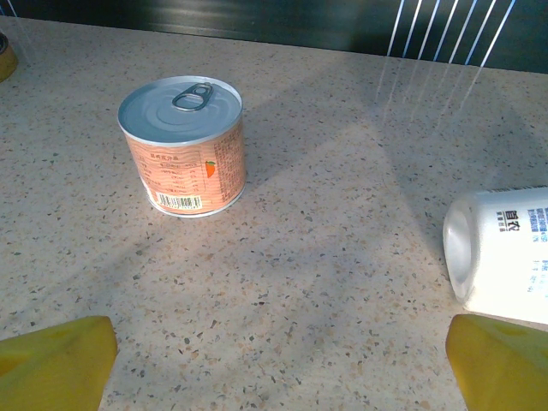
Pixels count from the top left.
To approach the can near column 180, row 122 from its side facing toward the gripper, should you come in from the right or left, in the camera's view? right
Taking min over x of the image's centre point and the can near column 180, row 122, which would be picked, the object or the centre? the object
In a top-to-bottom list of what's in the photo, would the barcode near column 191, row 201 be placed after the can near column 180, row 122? yes
